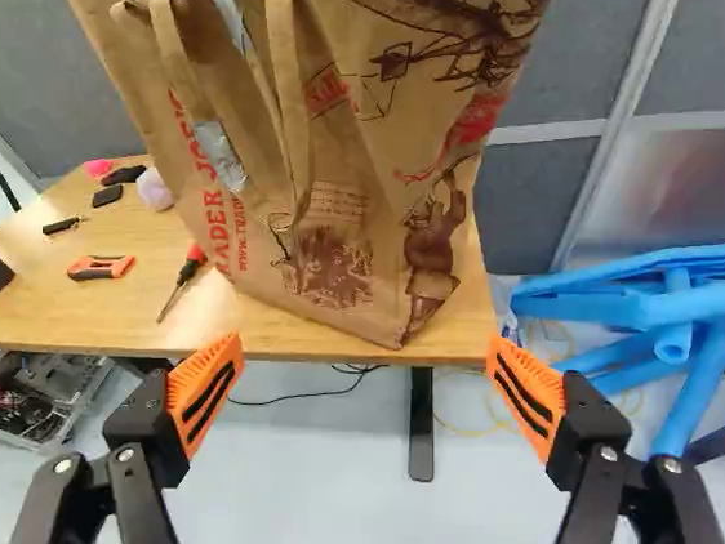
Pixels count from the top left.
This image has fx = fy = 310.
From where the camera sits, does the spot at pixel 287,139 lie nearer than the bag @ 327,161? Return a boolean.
true

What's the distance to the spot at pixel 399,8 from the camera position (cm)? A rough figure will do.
14

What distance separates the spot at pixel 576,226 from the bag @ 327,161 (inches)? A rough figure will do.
37

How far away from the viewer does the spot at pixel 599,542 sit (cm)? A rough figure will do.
8

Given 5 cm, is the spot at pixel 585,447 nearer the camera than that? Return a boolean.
false

